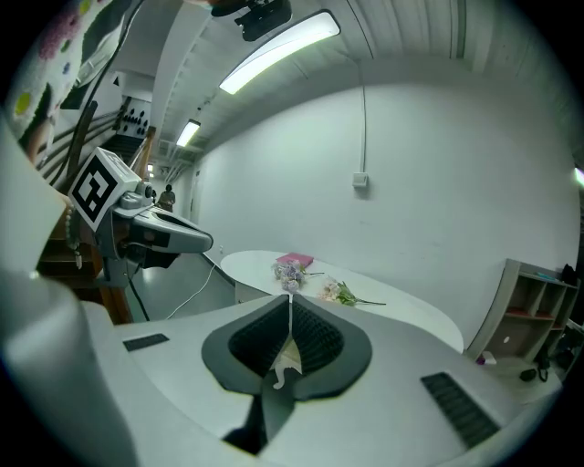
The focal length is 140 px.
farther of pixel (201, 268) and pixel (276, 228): Pixel (201, 268)
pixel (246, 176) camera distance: 1.53 meters
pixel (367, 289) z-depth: 0.57 meters
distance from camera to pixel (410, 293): 0.57 meters
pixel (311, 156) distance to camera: 0.98 meters
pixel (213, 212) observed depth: 2.16 meters
